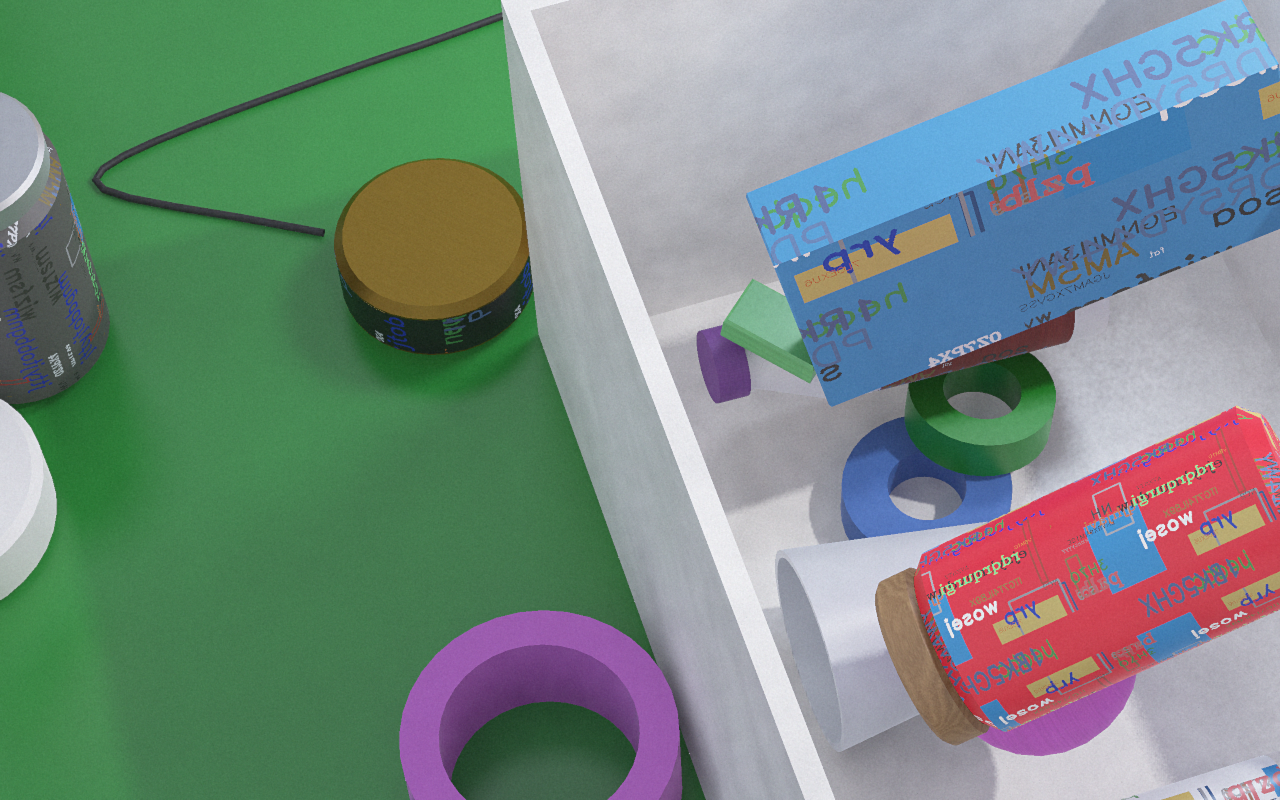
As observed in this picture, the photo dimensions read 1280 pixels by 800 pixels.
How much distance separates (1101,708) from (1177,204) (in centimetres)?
18.7

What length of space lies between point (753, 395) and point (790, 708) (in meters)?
0.336

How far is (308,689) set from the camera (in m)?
1.181

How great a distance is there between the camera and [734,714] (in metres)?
1.006

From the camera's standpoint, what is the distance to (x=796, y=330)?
114.6 centimetres

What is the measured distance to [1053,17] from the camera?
3.882 ft

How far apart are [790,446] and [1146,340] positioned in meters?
0.160

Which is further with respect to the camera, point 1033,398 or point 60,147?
point 60,147

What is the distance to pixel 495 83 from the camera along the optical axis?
1345 millimetres

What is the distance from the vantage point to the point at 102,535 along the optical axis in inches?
48.14

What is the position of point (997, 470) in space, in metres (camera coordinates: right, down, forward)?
(0.144, 0.028, 1.192)

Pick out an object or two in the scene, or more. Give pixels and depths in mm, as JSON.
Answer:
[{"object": "jar", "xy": [1091, 581], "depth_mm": 970}]

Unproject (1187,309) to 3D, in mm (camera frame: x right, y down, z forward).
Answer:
(234, -39, 1262)

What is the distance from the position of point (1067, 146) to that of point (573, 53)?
192mm

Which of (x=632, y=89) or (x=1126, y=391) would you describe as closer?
(x=632, y=89)

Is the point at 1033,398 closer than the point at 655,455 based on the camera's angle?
No

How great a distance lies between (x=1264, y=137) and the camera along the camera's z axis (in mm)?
1068

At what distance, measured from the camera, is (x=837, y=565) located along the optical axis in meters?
1.113
